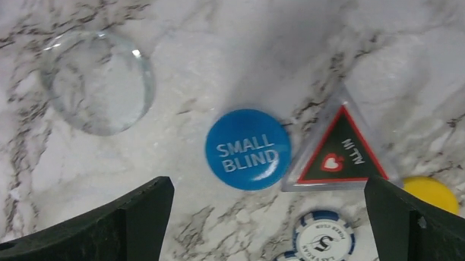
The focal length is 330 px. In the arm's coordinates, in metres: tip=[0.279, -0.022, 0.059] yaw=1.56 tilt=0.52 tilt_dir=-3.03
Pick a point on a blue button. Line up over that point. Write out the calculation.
Blue button: pixel (247, 140)
Where the gripper would land: (277, 149)
Gap right in the image ≈ -0.017 m
Gap up in the image ≈ 0.005 m
Image right, in the arm's axes = (cos(yaw), sin(yaw)) = (cos(1.56), sin(1.56)) = (0.011, 1.000)
Image up, in the arm's axes = (-sin(yaw), cos(yaw)) = (-1.000, 0.011)
Move = gap right · image right + gap up · image up = -0.017 · (0.011, 1.000) + 0.005 · (-1.000, 0.011) = (-0.005, -0.017) m
New position = tip + move = (0.279, -0.022) + (-0.005, -0.017) = (0.274, -0.039) m
Distance to move = √((-0.005)² + (-0.017)²) = 0.018 m
Lined up to begin with (within 0.02 m)? 0.018 < 0.02, so yes
